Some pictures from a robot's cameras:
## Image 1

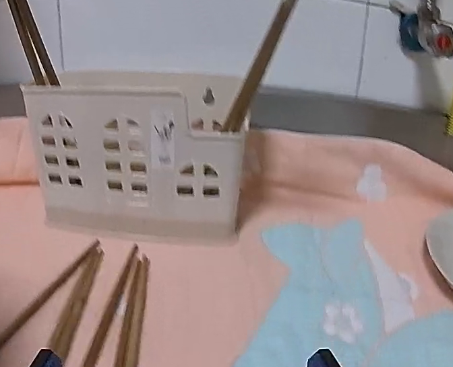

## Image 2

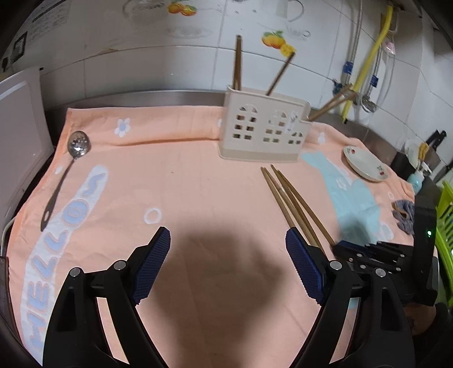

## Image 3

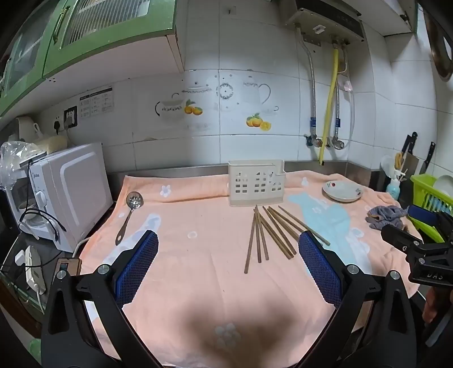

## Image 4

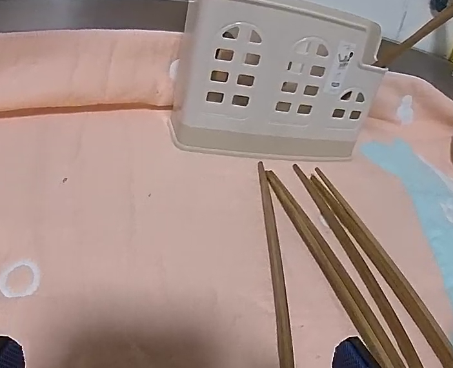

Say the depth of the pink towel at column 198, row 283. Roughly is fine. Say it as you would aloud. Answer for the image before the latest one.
eleven inches

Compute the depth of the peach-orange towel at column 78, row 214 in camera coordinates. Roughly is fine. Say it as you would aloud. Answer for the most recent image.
ten inches

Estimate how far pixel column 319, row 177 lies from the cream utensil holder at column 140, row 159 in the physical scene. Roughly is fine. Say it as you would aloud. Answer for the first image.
eight inches

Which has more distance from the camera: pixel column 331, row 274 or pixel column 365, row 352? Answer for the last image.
pixel column 331, row 274

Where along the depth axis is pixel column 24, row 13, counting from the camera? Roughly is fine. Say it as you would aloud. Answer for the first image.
ten inches

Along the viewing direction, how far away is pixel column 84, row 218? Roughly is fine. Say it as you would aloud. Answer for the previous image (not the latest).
fourteen inches

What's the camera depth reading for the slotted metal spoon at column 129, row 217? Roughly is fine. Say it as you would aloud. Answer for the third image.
nineteen inches

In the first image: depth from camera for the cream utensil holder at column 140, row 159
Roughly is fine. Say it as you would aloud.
thirteen inches

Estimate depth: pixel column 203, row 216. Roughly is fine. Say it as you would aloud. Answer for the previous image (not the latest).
twenty inches

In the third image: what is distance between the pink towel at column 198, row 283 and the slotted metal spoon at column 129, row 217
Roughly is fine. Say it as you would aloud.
fourteen inches

